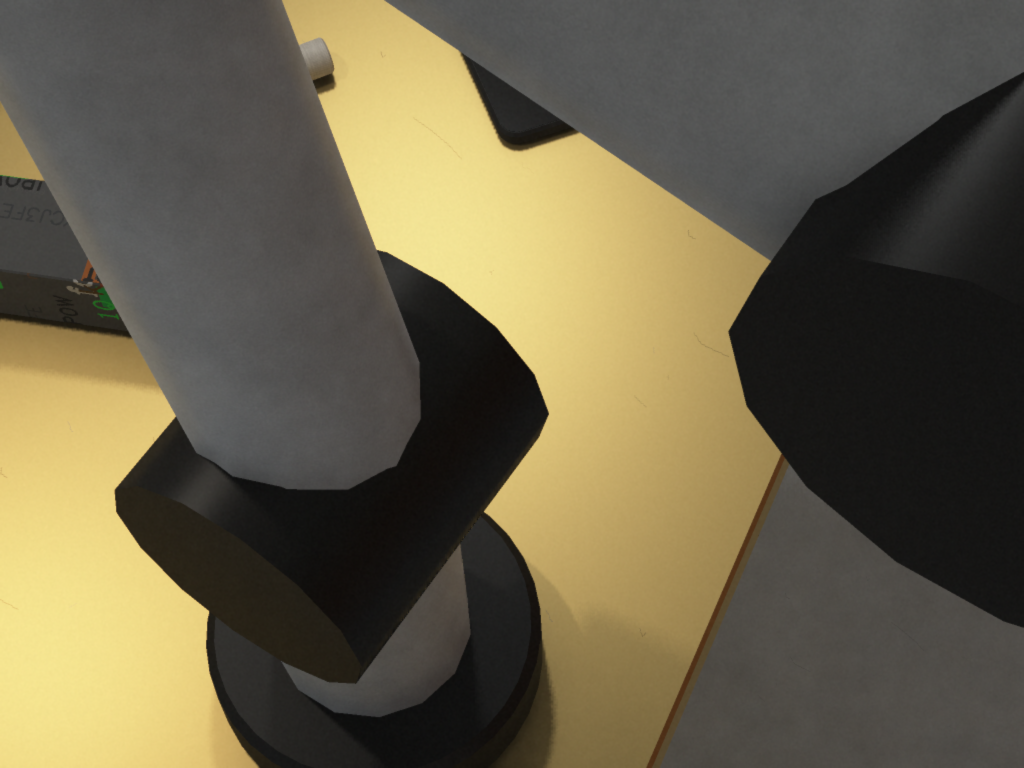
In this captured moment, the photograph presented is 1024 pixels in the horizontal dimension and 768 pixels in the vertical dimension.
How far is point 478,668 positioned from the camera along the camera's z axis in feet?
2.83

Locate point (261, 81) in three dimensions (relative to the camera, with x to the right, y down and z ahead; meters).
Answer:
(-0.066, -0.080, 0.566)

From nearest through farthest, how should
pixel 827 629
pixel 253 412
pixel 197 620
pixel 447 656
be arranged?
1. pixel 253 412
2. pixel 447 656
3. pixel 197 620
4. pixel 827 629

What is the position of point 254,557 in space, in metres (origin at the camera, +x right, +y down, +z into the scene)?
(-0.083, 0.056, 0.687)

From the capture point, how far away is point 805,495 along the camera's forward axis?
5.874ft

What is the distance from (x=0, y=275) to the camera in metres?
0.96

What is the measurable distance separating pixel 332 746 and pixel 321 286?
28.3 cm

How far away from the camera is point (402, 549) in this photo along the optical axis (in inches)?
27.85

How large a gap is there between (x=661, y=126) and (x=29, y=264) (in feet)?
2.06

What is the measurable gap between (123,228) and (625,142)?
0.23 meters

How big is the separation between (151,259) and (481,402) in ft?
0.54

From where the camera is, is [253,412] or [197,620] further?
[197,620]

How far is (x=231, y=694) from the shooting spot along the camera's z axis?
33.96 inches

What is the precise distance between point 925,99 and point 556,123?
675 mm

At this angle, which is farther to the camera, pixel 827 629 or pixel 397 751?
pixel 827 629

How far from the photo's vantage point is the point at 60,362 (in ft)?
3.23

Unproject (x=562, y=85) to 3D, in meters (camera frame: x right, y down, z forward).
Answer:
(0.009, -0.055, 0.391)

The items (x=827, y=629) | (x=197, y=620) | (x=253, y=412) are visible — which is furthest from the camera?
(x=827, y=629)

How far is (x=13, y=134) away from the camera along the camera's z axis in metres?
1.05

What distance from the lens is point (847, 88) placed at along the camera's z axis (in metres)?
0.36

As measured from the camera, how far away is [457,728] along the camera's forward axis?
852mm

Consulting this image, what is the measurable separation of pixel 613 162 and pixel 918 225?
68.6 cm
